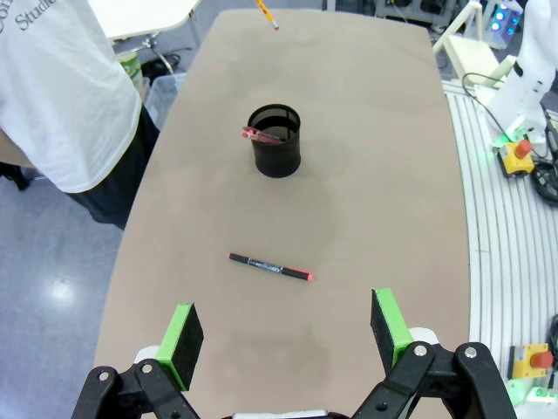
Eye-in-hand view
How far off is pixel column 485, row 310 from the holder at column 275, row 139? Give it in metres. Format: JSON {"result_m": 0.550}
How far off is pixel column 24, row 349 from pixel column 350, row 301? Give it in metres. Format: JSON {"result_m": 1.936}
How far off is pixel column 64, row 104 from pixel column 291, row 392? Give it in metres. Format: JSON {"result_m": 0.631}
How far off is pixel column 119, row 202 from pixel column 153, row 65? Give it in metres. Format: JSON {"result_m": 1.687}
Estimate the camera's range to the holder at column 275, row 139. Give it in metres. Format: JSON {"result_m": 0.468}
